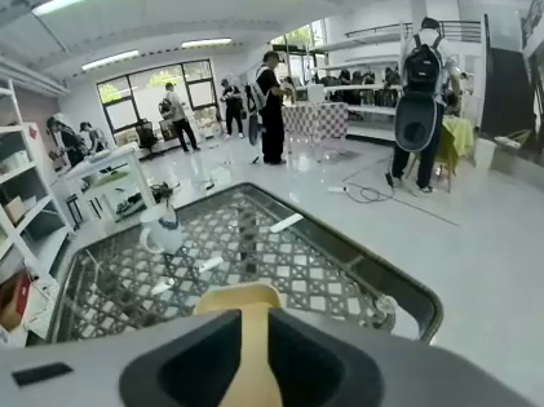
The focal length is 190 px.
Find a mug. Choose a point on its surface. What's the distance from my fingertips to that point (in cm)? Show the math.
Where the fingertips would meet: at (237, 303), depth ≈ 10.7 cm
Mug: at (160, 222), depth ≈ 36.3 cm
Forward = object depth - fingertip depth = 36.3 - 10.7 = 25.6 cm
Right of the fingertips ≈ -16.7 cm
Down from the fingertips ≈ -3.1 cm
Total distance = √(forward² + right² + down²) = √(25.6² + (-16.7)² + (-3.1)²) = 30.7 cm
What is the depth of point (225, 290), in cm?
25.9
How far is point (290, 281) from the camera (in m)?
0.318
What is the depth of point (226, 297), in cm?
26.5
